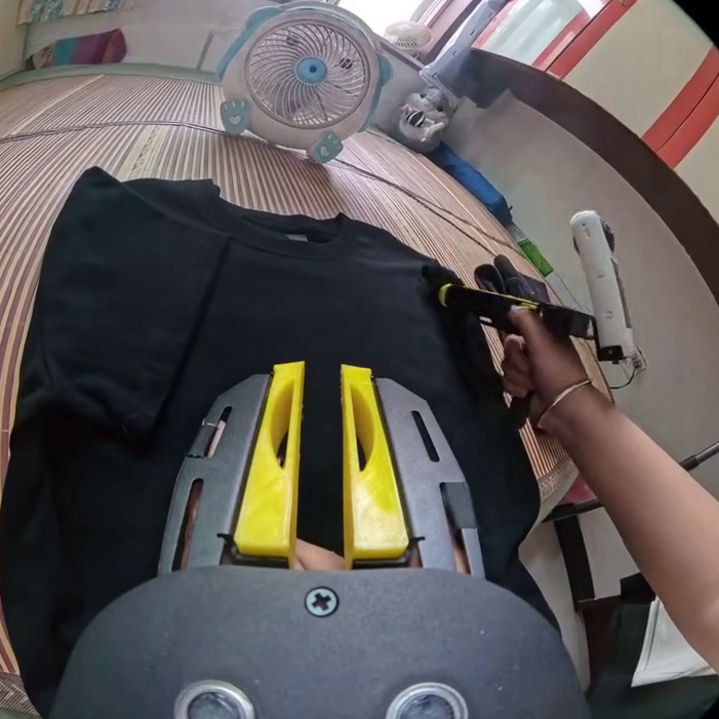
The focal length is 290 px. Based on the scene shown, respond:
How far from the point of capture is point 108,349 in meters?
0.147

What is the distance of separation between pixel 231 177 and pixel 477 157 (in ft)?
6.052

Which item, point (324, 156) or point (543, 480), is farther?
point (324, 156)

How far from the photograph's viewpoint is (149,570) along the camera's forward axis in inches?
4.21

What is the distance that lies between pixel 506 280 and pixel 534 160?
1.424 m

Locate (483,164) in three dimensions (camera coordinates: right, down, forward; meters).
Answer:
(0.811, -1.235, 1.526)

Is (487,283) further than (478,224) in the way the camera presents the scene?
No

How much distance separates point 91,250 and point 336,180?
0.502 metres

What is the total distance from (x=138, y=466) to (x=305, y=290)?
0.223 metres

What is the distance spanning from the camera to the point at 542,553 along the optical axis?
1206mm

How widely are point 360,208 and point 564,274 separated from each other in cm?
137.7

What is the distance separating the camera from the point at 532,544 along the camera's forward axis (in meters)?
1.190

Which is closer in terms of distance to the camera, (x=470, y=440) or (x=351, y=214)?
(x=470, y=440)

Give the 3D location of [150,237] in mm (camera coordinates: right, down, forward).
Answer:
(-189, -118, 210)

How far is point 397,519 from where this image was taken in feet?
0.220

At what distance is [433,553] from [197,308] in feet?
0.760

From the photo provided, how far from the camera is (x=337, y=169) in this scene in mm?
587

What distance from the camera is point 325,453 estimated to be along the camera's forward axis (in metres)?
0.214

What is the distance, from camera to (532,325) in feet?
0.918

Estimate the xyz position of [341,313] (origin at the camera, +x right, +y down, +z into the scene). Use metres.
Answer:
(-0.019, -0.049, 0.305)

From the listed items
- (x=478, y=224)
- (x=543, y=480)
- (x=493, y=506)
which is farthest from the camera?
(x=478, y=224)

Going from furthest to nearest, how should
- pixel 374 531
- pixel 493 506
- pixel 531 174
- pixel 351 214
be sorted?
pixel 531 174, pixel 351 214, pixel 493 506, pixel 374 531

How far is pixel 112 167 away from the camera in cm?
24.2
